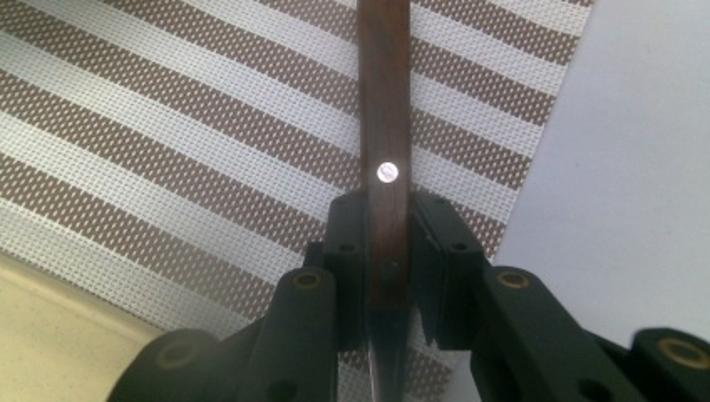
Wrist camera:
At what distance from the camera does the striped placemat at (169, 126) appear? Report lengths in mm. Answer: 111 mm.
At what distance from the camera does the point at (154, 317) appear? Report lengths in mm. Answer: 104 mm.
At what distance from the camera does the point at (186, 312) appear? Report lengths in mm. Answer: 104 mm.
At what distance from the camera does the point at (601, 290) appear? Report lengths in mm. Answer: 107 mm.
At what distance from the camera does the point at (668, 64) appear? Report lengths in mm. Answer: 117 mm.
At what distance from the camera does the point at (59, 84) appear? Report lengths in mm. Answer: 113 mm.
